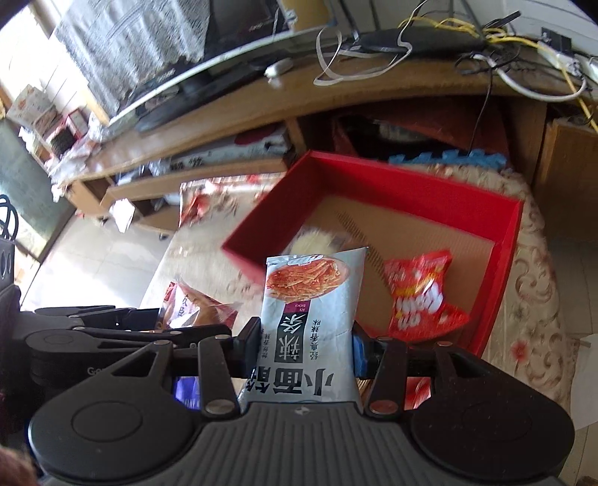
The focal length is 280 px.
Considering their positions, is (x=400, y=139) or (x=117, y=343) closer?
(x=117, y=343)

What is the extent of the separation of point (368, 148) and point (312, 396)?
1.525ft

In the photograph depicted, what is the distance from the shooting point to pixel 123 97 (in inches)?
25.15

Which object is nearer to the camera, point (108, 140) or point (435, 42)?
point (435, 42)

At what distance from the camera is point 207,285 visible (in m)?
0.382

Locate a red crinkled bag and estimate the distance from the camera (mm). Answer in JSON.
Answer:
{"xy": [421, 295], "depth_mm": 251}

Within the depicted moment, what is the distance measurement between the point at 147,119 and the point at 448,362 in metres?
0.990

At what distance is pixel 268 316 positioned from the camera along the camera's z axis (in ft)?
0.431

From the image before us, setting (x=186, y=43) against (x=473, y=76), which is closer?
(x=473, y=76)

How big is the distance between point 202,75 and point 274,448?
872 mm

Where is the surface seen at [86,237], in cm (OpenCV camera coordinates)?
(-142.2, -14.4, 143.2)

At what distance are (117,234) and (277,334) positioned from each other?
1.483 m

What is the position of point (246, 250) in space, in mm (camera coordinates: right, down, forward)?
(-68, -12, 338)

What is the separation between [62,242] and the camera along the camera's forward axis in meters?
1.681

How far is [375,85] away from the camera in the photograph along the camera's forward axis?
0.315 meters

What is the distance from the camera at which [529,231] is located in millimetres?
249

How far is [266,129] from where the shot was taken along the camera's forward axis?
47.0cm

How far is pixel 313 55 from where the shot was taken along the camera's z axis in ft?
1.738
